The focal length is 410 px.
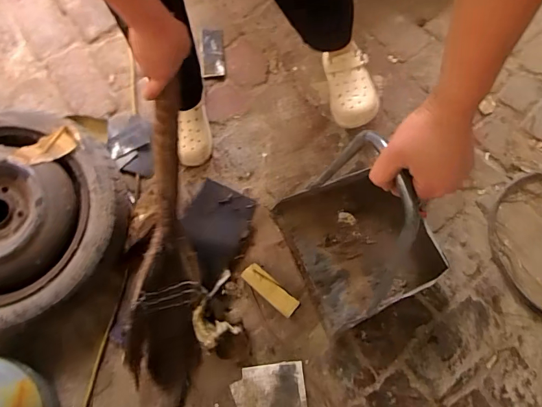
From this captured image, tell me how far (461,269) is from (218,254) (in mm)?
535

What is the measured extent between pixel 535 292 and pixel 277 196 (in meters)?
0.585

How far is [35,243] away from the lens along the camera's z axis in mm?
799

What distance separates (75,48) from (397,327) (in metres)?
1.026

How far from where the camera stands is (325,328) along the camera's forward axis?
2.817 ft

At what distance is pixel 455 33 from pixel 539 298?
30.05 inches

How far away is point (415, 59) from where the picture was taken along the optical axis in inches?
40.20

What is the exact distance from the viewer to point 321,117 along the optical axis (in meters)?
1.002

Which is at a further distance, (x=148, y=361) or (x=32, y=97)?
(x=32, y=97)

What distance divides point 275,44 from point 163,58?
1.985 ft

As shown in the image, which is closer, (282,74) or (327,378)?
(327,378)

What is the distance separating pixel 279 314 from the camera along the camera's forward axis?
2.869 feet

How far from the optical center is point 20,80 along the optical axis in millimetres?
1018

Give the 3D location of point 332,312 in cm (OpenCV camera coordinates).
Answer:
(13.0, 23.1, 86.8)

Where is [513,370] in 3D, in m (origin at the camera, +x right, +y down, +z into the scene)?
(0.493, 0.340, 0.834)

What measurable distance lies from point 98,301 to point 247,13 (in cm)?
79.8

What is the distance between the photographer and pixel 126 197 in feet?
3.036

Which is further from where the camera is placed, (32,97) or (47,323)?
(32,97)

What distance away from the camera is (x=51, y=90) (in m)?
1.011

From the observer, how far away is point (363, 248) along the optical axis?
89.6cm

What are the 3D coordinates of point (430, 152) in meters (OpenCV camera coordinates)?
(0.144, -0.046, 0.369)
